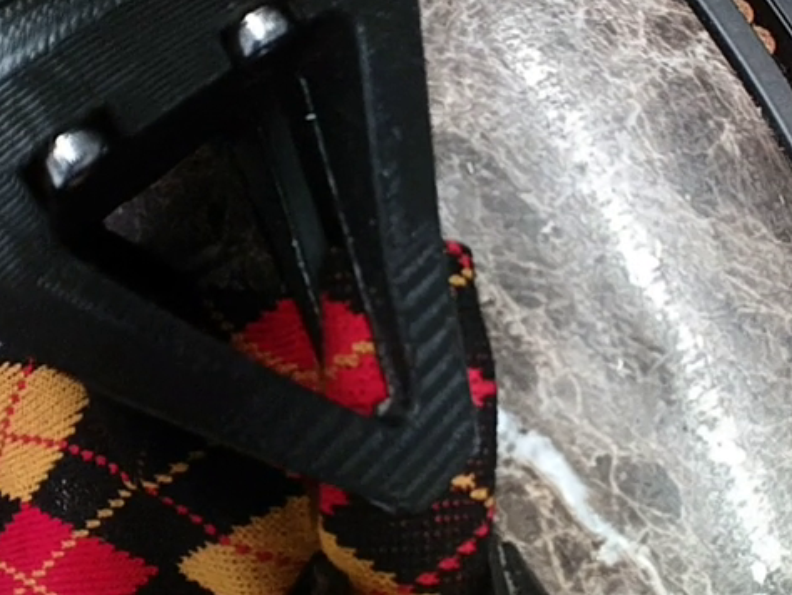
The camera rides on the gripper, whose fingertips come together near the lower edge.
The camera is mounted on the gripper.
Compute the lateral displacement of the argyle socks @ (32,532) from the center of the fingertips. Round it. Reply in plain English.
Looks like 3 in left.
